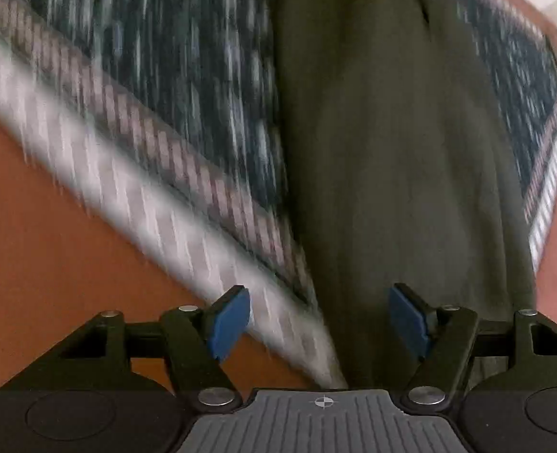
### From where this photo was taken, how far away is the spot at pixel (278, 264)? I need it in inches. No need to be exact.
Roughly 8 inches from the viewpoint.

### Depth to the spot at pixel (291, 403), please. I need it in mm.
Close to 60 millimeters.

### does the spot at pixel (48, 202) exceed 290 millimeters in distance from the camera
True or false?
false

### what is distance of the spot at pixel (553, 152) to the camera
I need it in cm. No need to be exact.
That's 35 centimeters.

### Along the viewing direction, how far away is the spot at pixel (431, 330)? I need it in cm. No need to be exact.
Around 9 centimeters.

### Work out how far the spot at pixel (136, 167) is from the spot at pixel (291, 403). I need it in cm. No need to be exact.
About 15 centimeters, straight-line.

